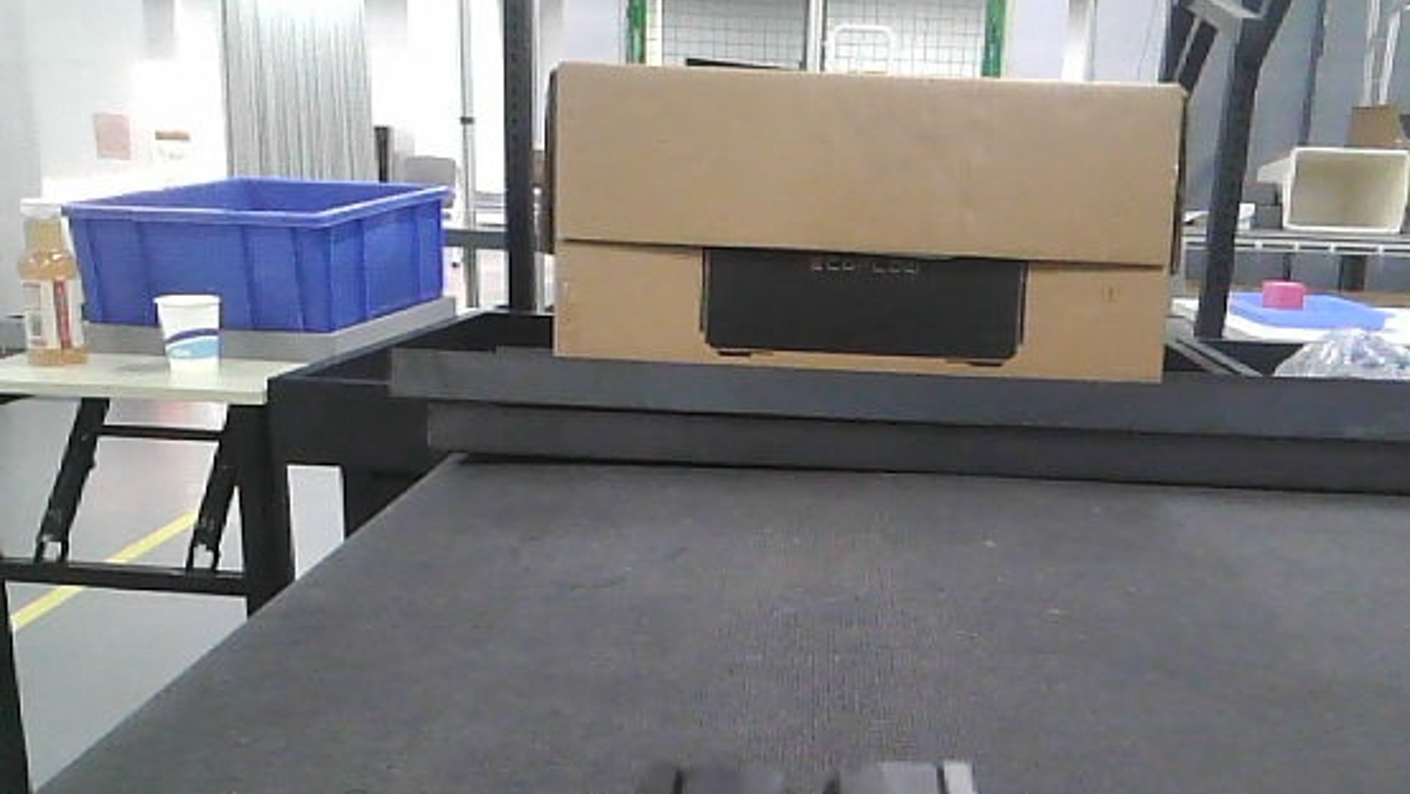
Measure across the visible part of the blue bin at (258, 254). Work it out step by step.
Real size ≈ 47.0 cm
Edge pixels: (73, 249), (442, 260)
Size in pixels = √((442 - 73)² + (260 - 249)²) = 369 px
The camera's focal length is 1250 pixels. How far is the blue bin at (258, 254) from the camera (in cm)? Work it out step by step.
Depth = focal length × real size / size in pixels = 1250 × 47.0 / 369 = 159.2 cm
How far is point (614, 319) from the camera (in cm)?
93.4
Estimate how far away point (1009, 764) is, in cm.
51.2
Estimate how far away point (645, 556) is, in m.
0.746
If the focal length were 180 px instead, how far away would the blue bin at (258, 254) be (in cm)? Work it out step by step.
Depth = focal length × real size / size in pixels = 180 × 47.0 / 369 = 22.9 cm
